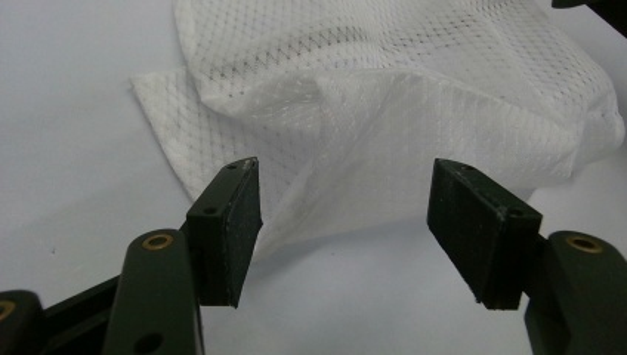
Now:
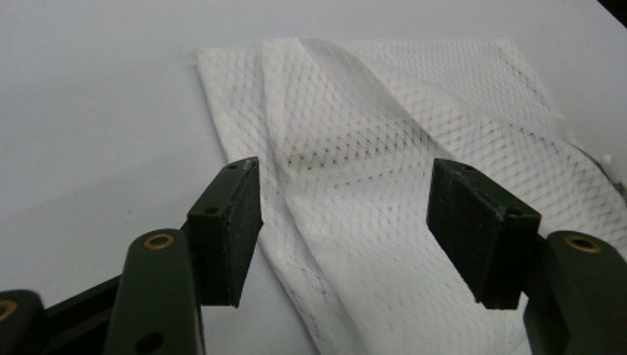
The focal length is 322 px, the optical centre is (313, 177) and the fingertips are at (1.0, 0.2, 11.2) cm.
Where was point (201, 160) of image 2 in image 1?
[157, 186]
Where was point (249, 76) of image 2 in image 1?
[191, 96]
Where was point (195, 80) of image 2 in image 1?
[137, 109]
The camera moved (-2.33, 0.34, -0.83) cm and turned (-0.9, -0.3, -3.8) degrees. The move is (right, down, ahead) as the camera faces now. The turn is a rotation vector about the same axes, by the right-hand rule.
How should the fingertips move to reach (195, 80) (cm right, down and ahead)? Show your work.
Same point in image 1: (137, 109)
Lens distortion: small
Without the rotation = (137, 109) rotated by (0.9, 0.3, 3.8) degrees = (144, 92)
Shift in x = 144 − 195 = -51 px
Pixels from centre = 144 − 313 = -169 px
Depth = (focal length × move right − pixels from centre × move ahead) / shift = (322 × (-2.33) − (-169) × (-0.83)) / (-51) = (-750.26 − 140.27) / (-51) = -890.53 / (-51) = 17.5 cm
Right of the camera = (x − centre x) × depth / focal length = (195 − 313) × 17.5 / 322 = -6.4 cm
Down from the camera = (y − centre y) × depth / focal length = (80 − 177) × 17.5 / 322 = -5.3 cm
Offset = (right, down, depth) − fingertips = (-6.4, -5.3, 17.5) − (1.0, 0.2, 11.2) = (-7.4, -5.5, 6.3) cm
Between the fingers? no
